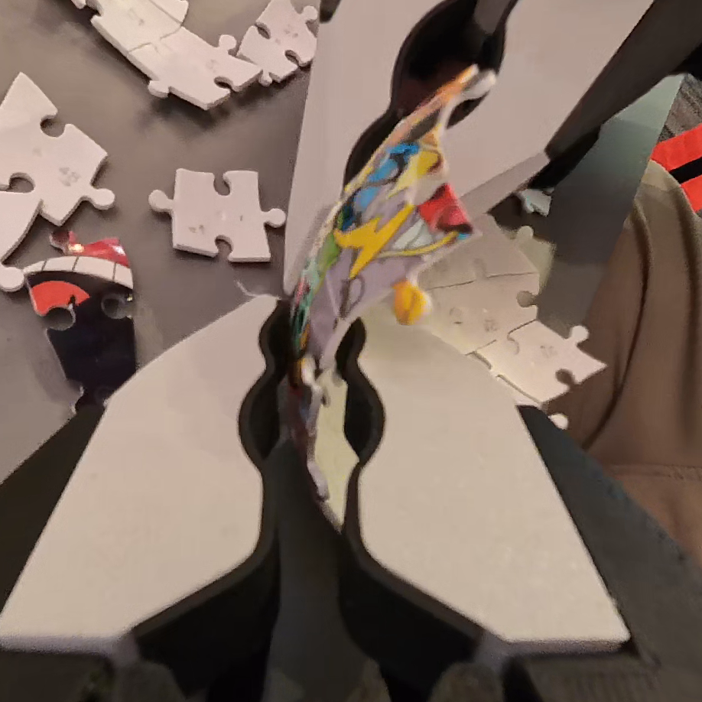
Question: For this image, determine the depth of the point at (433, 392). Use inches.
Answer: 3.9 in.

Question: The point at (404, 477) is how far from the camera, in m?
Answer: 0.082 m.

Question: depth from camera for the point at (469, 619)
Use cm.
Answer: 6.5 cm.

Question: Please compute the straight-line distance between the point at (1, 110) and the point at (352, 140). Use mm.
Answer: 85 mm.

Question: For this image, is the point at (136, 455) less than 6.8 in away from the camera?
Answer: Yes.

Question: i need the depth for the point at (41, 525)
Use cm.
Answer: 7.2 cm.

